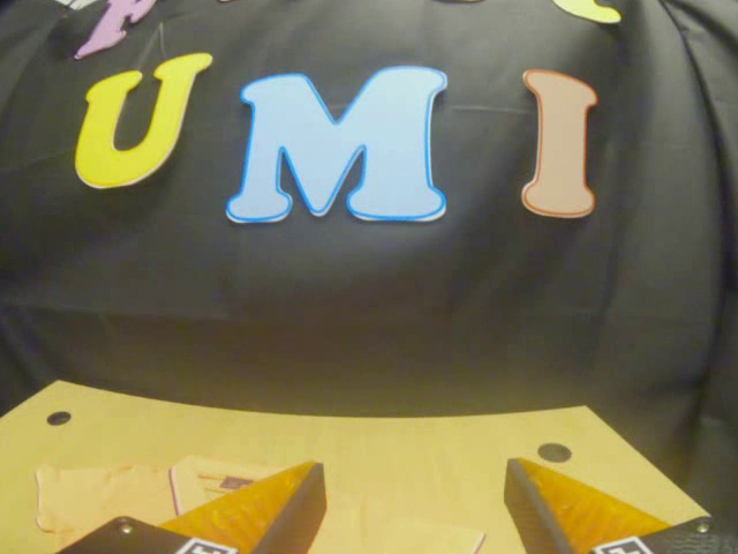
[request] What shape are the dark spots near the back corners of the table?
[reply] Round, like ovals from this angle
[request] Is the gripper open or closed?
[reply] The gripper is open, with a wide gap between its two fingers.
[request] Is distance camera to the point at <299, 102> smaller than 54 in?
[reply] Yes
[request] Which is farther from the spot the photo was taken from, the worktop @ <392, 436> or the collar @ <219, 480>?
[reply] worktop
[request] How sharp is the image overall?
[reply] Somewhat soft and hazy
